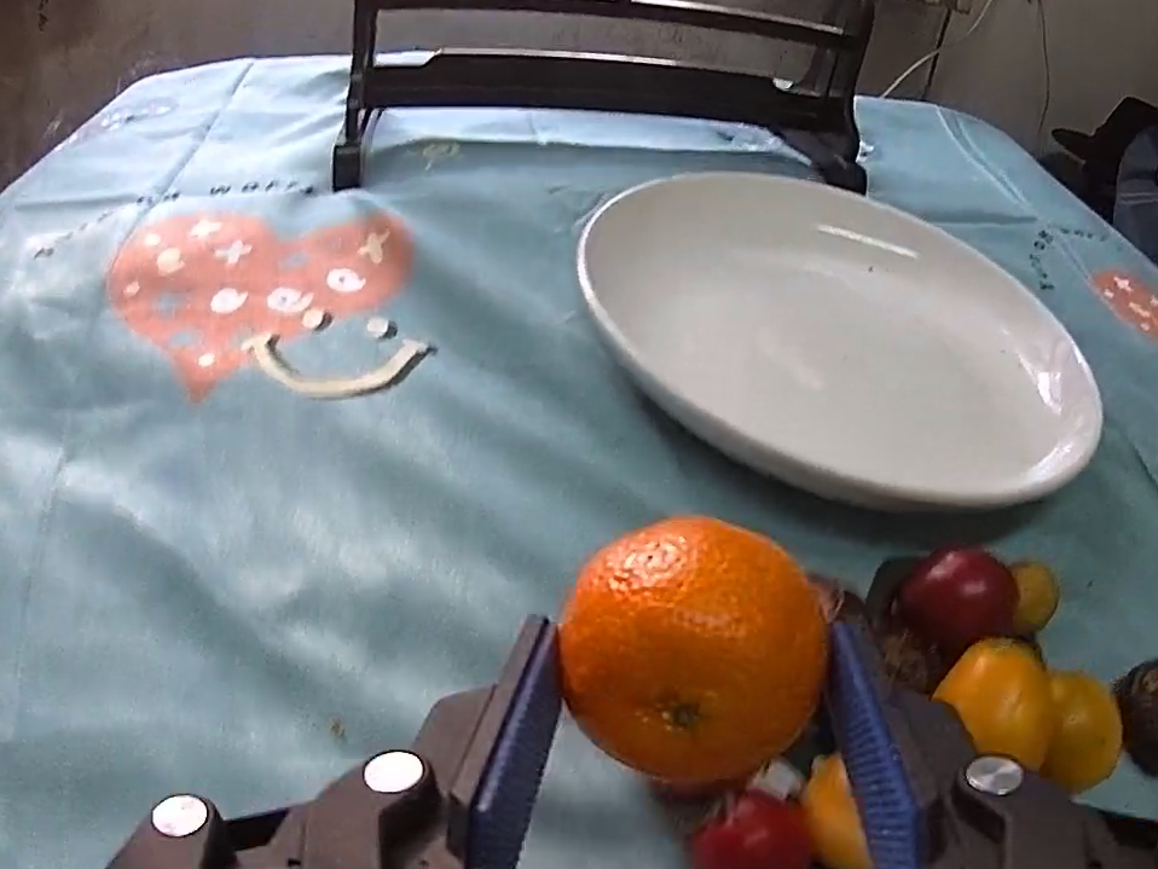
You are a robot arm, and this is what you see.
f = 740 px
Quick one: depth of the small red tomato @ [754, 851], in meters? Roughly 0.156 meters
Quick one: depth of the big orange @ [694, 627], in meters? Roughly 0.104 meters
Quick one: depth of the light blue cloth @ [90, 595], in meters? Roughly 0.173 meters
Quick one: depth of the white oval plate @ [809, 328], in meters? Roughly 0.355 meters
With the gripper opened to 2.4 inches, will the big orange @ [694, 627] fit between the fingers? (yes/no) Yes
